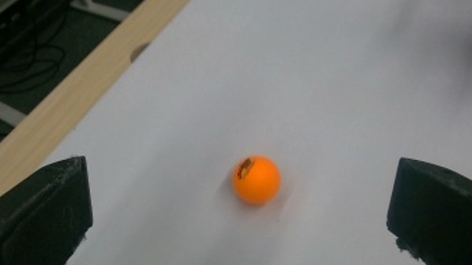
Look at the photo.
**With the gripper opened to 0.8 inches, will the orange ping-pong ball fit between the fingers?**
no

